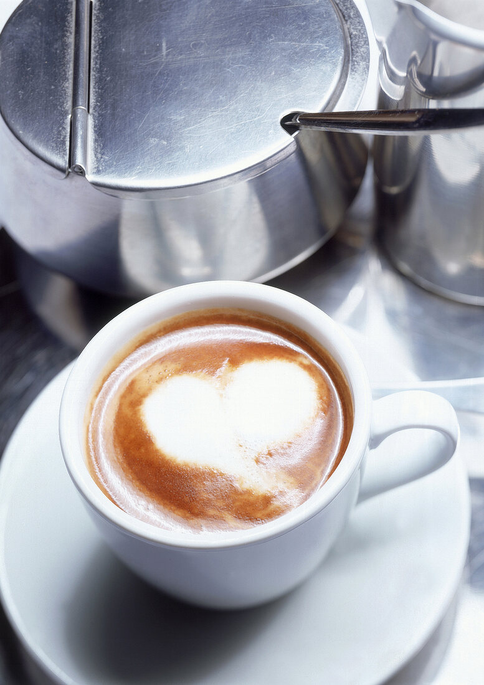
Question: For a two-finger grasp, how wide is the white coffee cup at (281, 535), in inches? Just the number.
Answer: 4.1

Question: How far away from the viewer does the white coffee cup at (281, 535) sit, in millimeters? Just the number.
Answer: 304

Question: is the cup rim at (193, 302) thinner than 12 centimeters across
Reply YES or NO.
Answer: YES.

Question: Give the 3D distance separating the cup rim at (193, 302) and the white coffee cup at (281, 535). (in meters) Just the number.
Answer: 0.078

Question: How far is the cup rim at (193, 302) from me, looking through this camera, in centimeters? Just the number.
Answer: 34.6

